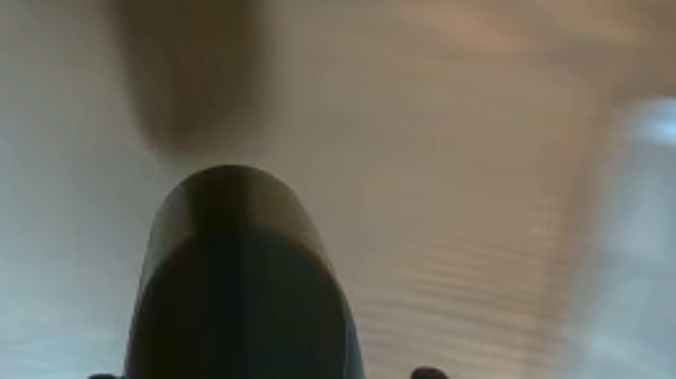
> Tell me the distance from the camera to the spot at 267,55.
Maybe 215 millimeters.
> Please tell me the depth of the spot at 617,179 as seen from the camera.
It's 266 millimeters away.
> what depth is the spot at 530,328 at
270 millimeters or so.
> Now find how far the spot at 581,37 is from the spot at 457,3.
41 millimeters or so.
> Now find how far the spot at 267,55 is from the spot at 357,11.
Just about 27 millimeters.
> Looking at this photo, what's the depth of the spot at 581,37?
247 millimeters or so.
